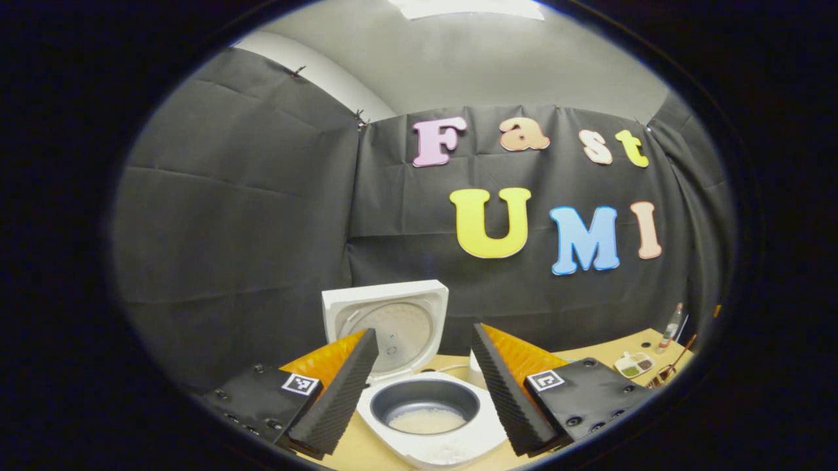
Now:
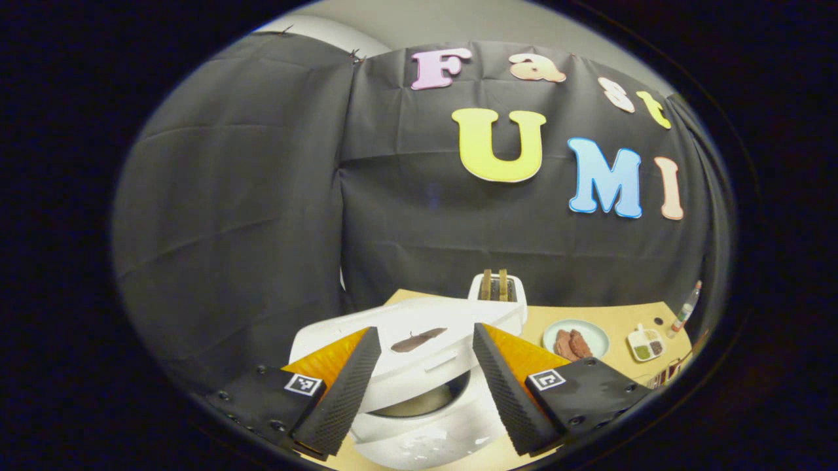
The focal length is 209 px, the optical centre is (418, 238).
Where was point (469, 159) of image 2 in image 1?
[465, 240]
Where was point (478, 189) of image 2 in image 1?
[473, 264]
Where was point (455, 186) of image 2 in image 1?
[453, 262]
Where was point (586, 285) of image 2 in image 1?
[573, 333]
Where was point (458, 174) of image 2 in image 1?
[456, 252]
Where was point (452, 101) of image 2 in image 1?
[450, 179]
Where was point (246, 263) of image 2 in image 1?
[264, 323]
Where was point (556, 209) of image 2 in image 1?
[541, 275]
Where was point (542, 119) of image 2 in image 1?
[527, 194]
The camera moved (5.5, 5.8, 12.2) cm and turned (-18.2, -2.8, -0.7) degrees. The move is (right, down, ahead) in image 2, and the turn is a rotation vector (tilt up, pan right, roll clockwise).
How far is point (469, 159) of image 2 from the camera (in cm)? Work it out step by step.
In image 1: (465, 240)
Lens distortion: too large to triangulate
Depth ≈ 67.6 cm
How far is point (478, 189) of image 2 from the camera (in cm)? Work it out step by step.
In image 1: (473, 264)
Lens distortion: too large to triangulate
Depth ≈ 69.5 cm
